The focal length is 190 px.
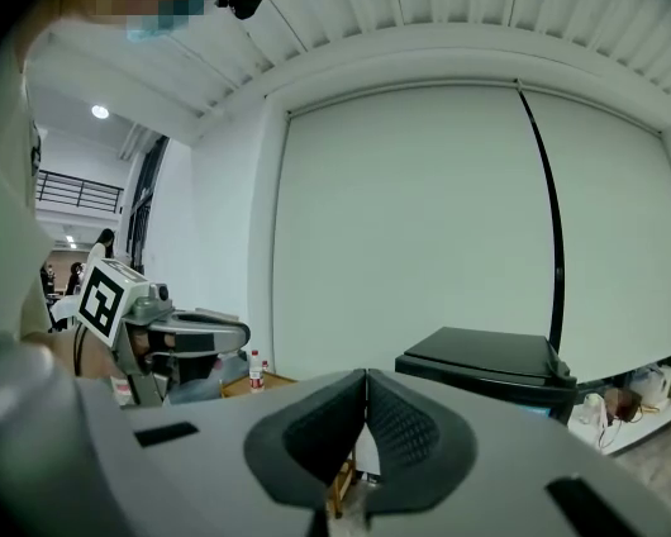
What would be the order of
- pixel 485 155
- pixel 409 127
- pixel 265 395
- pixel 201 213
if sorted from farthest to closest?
pixel 201 213 > pixel 409 127 > pixel 485 155 > pixel 265 395

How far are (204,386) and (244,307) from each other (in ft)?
1.68

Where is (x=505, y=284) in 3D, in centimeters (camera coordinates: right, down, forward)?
(86.0, 7.6, 73.9)

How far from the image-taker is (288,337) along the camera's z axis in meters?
1.26

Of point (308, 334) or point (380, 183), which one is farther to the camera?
point (308, 334)

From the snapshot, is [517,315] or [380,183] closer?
[517,315]

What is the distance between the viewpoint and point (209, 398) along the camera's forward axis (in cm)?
83.7

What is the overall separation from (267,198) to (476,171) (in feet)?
4.37

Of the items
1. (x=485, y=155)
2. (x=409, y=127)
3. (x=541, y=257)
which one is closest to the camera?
(x=541, y=257)

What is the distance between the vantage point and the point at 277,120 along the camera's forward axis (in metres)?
1.31

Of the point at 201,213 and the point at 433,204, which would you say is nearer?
the point at 433,204

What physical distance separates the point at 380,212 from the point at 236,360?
1.22 meters

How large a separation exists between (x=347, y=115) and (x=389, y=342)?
1.53 meters

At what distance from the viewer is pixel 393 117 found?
3.385 ft

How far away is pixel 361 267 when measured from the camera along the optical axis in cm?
106.7

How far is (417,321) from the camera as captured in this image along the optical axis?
92.4cm

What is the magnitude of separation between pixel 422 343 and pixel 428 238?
620mm

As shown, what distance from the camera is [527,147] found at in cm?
67.4

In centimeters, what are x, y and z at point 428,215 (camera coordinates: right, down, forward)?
(49.0, -28.8, 92.5)

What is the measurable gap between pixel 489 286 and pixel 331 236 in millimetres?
934

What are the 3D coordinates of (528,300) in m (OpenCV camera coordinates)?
(0.986, 0.162, 0.678)

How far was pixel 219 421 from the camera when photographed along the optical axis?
0.05 metres

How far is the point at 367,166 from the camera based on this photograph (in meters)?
1.08
